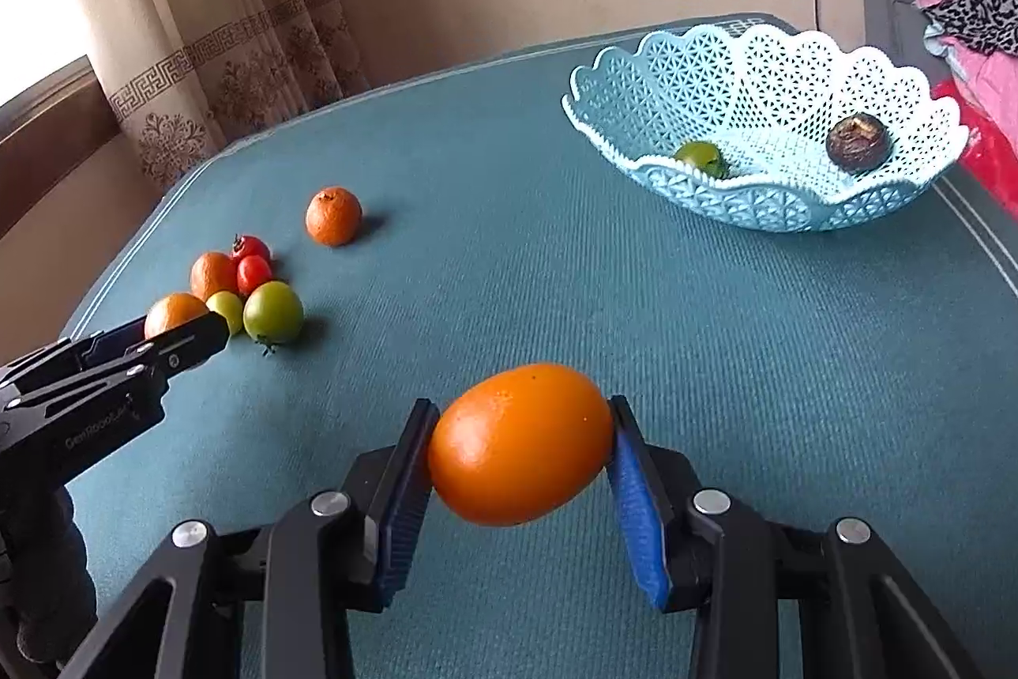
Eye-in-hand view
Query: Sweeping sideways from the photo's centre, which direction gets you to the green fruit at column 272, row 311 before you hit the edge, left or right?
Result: left
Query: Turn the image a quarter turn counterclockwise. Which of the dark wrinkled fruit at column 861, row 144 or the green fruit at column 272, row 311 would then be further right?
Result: the green fruit
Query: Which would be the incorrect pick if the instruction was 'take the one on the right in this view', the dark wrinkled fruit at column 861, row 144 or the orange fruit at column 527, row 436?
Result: the orange fruit
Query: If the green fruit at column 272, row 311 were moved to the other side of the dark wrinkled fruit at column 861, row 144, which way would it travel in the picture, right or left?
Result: right
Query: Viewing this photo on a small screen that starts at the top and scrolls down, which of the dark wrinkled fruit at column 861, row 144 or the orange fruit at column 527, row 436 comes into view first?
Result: the dark wrinkled fruit
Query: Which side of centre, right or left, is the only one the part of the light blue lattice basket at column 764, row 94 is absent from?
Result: left
